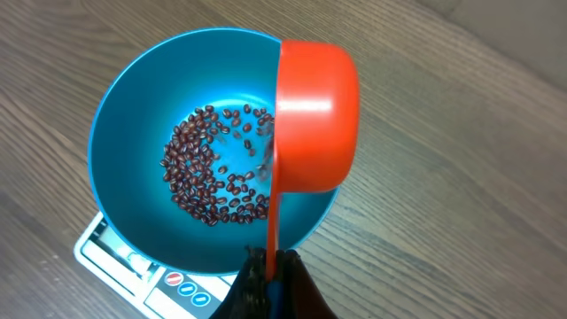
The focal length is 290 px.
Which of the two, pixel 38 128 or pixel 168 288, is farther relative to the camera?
pixel 38 128

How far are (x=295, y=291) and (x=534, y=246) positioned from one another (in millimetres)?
328

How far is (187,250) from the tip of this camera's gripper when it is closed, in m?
0.123

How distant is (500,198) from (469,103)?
4.12 inches

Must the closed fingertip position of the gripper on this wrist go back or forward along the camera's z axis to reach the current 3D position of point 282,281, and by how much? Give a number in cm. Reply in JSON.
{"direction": "back", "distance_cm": 2.1}

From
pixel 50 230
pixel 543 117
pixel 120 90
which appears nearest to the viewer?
pixel 120 90

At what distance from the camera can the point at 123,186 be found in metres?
0.201

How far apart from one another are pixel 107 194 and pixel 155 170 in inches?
2.10

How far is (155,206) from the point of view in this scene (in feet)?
0.725

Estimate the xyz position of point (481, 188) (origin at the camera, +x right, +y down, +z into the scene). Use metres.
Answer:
(0.203, 0.030, 0.290)

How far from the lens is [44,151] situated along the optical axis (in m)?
0.285

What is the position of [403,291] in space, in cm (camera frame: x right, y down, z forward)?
(11.3, 12.3, 26.4)

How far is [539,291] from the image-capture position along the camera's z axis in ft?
0.878

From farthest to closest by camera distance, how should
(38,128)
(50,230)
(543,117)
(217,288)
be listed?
(543,117) > (38,128) > (50,230) > (217,288)

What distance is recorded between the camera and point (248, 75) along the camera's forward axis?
235 millimetres

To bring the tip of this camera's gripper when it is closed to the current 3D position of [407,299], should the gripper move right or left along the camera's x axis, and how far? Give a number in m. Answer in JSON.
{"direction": "right", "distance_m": 0.116}

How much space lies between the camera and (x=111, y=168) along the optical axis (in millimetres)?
194

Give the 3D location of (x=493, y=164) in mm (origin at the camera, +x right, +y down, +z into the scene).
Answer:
(220, 6, 296)

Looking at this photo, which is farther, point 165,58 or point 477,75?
point 477,75

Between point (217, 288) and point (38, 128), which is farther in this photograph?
point (38, 128)

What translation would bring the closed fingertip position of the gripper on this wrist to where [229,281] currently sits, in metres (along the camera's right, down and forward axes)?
(-0.044, 0.068, 0.146)

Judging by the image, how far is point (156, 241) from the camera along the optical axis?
7.44 inches

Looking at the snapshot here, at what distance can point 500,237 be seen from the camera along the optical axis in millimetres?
278

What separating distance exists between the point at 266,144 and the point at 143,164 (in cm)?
9.9

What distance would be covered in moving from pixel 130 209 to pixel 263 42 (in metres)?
0.148

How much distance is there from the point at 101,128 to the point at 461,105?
340 mm

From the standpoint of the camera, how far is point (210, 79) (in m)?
0.239
